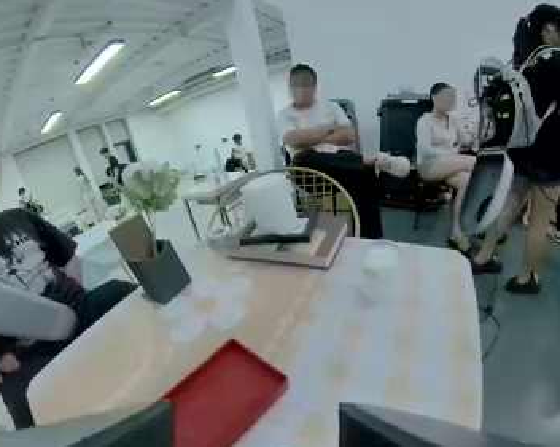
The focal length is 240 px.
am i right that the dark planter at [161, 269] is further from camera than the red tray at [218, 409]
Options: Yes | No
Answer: Yes
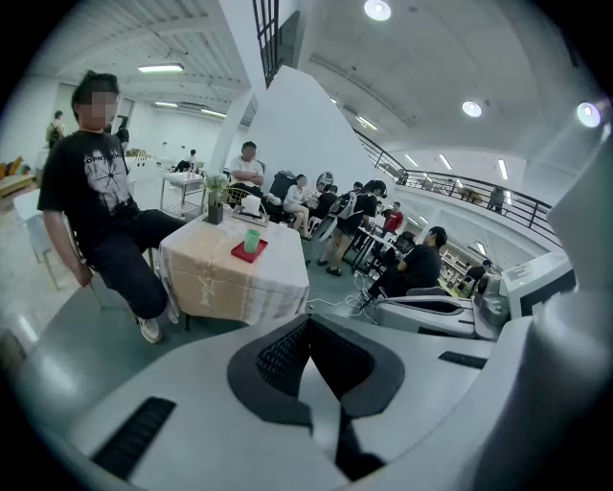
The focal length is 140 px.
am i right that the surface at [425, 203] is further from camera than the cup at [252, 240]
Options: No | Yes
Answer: Yes
